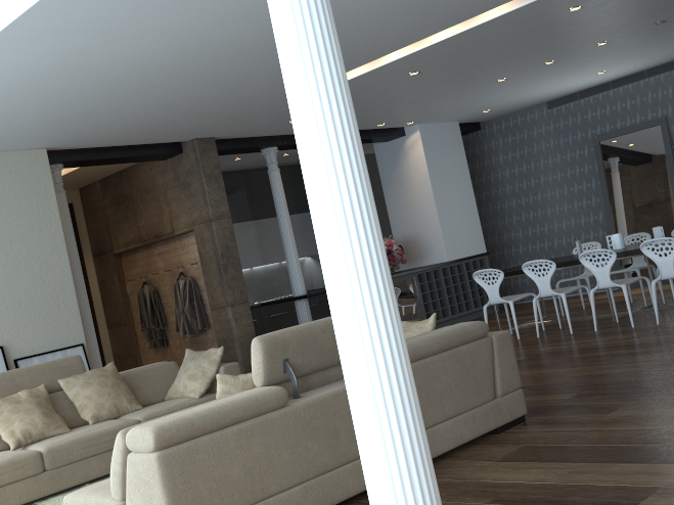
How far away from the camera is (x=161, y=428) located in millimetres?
4019

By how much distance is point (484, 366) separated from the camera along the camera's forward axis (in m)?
5.46

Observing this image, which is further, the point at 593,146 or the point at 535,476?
the point at 593,146

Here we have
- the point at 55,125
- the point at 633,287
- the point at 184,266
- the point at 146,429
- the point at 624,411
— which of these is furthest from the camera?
the point at 633,287

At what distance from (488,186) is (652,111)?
10.3 feet

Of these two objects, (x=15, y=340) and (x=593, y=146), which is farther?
(x=593, y=146)

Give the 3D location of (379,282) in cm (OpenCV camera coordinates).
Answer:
(11, 8, 231)

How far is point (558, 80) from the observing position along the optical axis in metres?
11.7

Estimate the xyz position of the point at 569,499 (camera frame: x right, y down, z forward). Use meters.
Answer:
(1.01, 1.08, 3.92)

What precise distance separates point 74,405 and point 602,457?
4567 mm

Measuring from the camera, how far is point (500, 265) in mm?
14733

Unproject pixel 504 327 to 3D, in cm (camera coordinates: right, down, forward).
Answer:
(213, 95, 1141)

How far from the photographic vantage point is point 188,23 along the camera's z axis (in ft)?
20.0

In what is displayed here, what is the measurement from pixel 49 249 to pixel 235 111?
2312 mm

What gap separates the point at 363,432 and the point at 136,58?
502 cm

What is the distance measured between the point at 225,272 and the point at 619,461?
685cm

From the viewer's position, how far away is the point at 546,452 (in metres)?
4.81

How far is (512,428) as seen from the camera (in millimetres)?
5557

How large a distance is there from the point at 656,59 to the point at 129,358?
8.06 metres

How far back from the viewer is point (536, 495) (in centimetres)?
409

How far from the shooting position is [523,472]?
14.8 feet

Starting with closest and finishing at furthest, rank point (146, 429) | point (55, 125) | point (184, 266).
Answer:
1. point (146, 429)
2. point (55, 125)
3. point (184, 266)
